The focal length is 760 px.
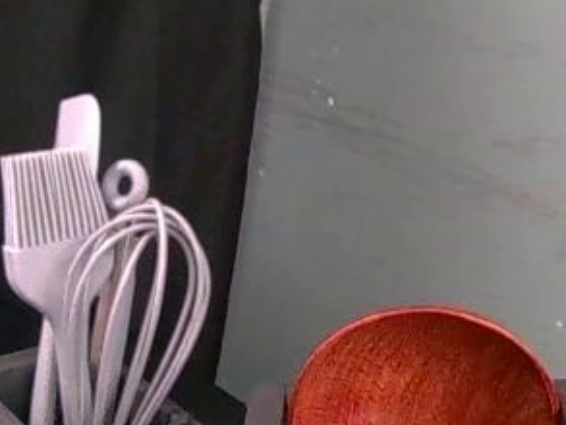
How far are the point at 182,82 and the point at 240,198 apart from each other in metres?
0.163

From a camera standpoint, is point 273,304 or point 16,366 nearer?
point 16,366

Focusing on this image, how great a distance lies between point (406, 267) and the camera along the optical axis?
83.8 cm

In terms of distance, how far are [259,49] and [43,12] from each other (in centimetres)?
24.9

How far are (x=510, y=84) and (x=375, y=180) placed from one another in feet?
0.640

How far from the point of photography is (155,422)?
0.283 metres

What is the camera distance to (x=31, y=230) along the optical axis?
26.5cm

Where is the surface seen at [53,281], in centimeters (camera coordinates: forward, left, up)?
(27.1, 7.7, -2.2)

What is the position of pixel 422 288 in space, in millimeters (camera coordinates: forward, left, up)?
(828, -152, -82)

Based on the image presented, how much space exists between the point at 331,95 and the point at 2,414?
0.656 meters

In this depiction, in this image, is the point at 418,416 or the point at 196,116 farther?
the point at 196,116

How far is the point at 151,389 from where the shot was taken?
0.279 metres

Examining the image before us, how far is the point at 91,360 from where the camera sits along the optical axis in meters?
0.290

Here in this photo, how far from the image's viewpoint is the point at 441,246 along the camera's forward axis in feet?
2.642

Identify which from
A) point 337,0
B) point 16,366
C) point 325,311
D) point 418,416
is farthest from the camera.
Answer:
point 325,311

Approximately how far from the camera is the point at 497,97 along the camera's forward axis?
73.8cm

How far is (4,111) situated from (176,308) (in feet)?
1.060

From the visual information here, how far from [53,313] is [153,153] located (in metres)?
0.686

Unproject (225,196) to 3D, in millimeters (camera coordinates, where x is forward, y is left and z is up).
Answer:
(956, 69, 22)

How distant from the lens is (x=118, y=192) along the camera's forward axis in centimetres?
29.9

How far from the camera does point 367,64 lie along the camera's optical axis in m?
0.836

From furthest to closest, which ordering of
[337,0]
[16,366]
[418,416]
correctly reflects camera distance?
[337,0] > [16,366] > [418,416]

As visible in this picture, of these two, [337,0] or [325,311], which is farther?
[325,311]
